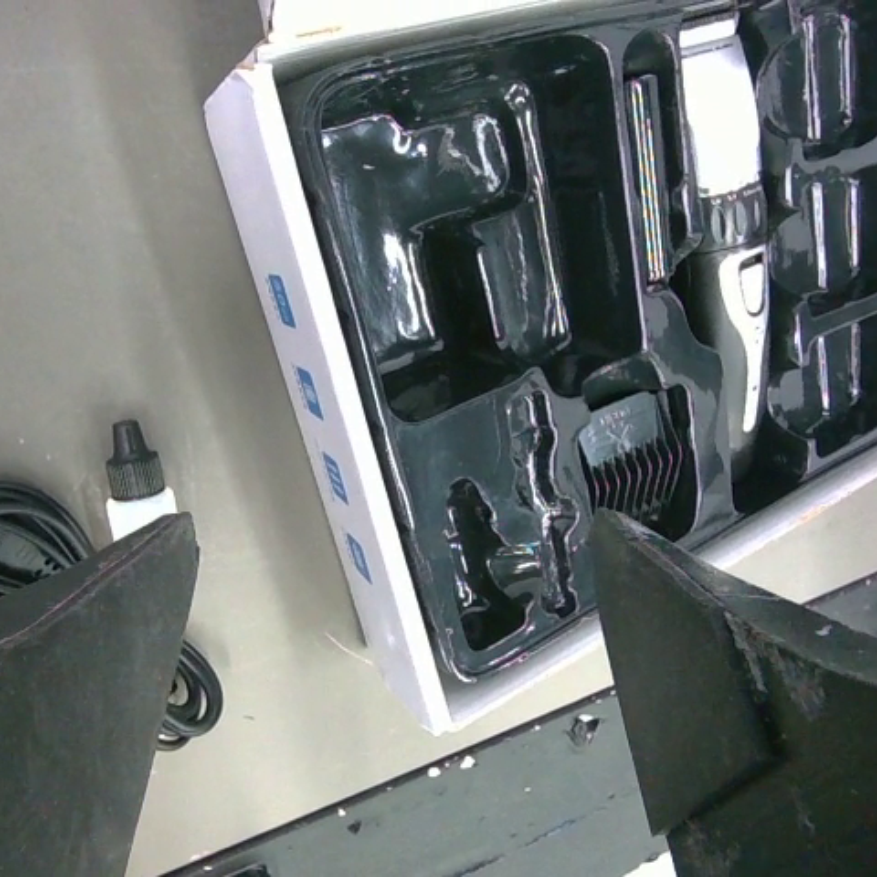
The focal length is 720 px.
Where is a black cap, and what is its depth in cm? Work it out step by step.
Position in the image: (134, 466)
Opposite edges: (126, 420), (139, 498)
Size in pixels = √((139 − 126)² + (498 − 420)²) = 79 px
Actual size ≈ 2.4 cm
Distance = focal length × actual size / size in pixels = 720 × 2.4 / 79 = 21.9 cm
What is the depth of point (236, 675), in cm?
26.4
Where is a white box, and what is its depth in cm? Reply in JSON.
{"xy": [306, 28], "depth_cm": 16.4}
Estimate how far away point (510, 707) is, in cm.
32.9
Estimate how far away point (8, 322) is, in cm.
20.7
